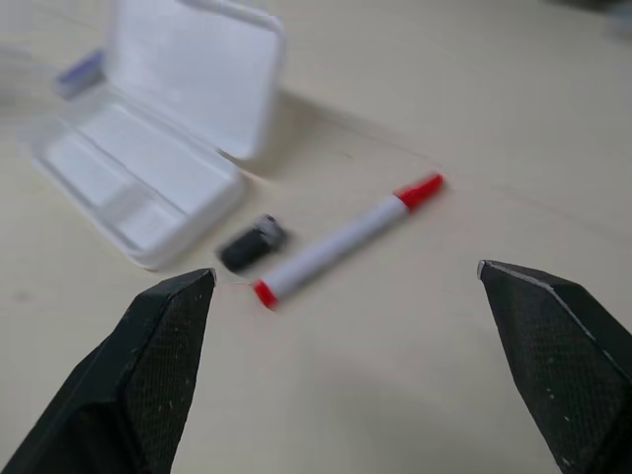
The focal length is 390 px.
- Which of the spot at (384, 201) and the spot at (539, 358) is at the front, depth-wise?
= spot at (539, 358)
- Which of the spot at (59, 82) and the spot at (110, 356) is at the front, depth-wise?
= spot at (110, 356)
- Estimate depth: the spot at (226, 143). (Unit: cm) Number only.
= 26.7
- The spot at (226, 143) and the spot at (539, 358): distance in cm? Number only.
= 23.4
